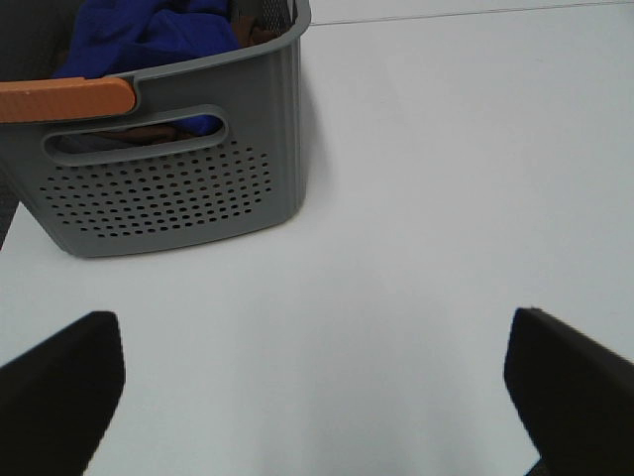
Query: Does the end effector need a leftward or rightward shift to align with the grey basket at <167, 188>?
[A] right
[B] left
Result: B
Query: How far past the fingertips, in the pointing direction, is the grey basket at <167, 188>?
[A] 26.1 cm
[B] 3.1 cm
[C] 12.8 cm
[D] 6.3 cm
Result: A
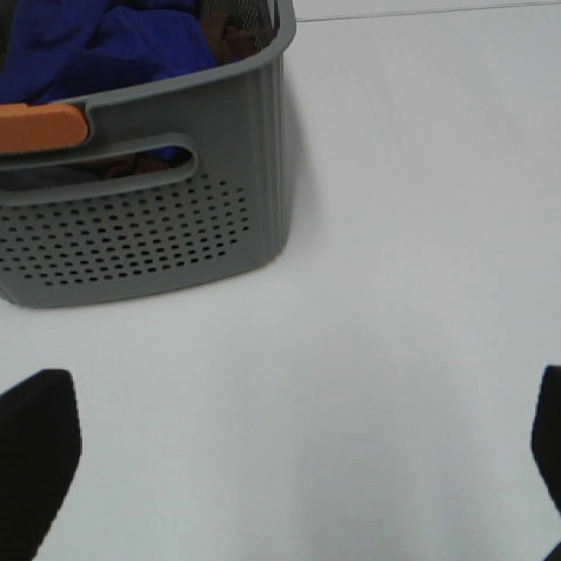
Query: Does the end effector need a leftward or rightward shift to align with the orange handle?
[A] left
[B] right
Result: A
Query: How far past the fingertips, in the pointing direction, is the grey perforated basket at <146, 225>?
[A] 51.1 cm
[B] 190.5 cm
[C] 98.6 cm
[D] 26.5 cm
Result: D
